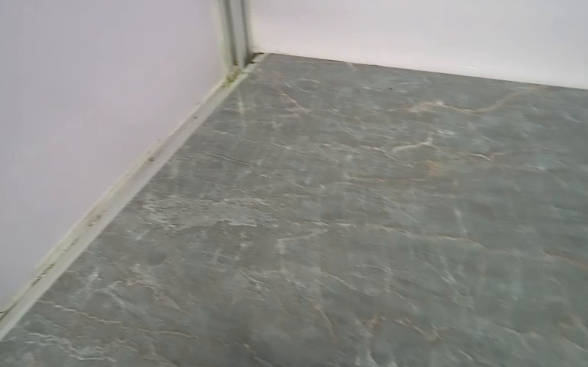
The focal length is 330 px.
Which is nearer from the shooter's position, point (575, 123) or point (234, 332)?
point (234, 332)

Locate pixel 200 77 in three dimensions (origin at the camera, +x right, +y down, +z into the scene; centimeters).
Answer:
(-12.1, -12.5, 41.8)

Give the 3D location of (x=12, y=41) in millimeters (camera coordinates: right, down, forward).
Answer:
(-196, -92, 215)

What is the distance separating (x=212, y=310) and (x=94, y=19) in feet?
0.820

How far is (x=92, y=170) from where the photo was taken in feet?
0.934

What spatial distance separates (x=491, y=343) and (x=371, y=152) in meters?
0.163

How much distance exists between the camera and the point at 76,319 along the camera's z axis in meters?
0.190

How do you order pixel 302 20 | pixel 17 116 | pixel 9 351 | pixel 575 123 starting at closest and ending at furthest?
pixel 9 351 → pixel 17 116 → pixel 575 123 → pixel 302 20

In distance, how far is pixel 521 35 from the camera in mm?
386

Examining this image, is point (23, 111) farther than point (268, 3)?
No

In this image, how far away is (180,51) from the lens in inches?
15.08

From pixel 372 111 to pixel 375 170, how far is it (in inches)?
3.32

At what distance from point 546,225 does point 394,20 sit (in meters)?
0.276

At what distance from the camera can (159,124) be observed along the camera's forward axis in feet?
1.179

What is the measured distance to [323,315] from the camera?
19.4cm

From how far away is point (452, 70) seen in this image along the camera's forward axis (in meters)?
0.412

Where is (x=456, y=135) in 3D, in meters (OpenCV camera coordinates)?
(0.143, -0.039, 0.318)

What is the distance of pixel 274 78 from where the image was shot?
1.343ft

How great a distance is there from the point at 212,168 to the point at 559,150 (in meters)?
0.290

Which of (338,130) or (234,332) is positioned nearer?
(234,332)

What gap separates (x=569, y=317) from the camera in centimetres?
19.6

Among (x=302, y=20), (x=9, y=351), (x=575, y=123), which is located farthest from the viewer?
(x=302, y=20)

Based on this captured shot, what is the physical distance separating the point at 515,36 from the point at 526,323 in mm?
308
